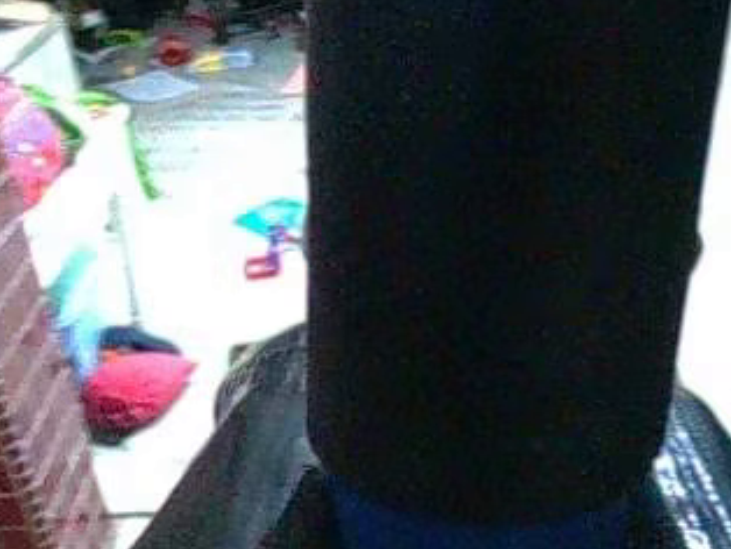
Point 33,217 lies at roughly 44.6 in from the camera.
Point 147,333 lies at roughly 60.2 in from the camera.
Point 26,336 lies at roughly 38.7 in from the camera.
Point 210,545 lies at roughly 2.4 in from the camera.
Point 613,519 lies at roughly 2.4 in from the camera.
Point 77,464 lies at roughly 43.2 in from the camera.
